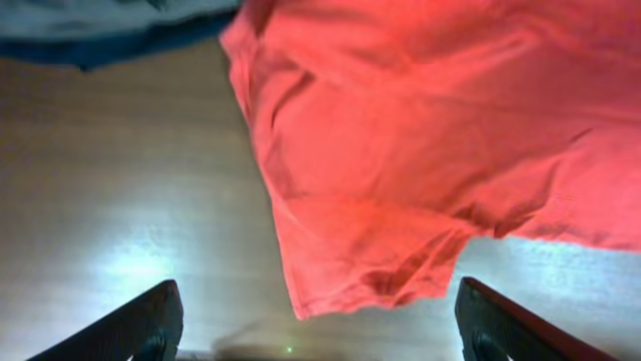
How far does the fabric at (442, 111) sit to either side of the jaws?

Maybe 11.7cm to the right.

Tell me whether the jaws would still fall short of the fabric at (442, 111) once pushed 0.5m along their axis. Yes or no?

No

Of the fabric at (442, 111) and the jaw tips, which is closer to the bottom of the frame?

The jaw tips are nearer the bottom of the frame than the fabric at (442, 111).

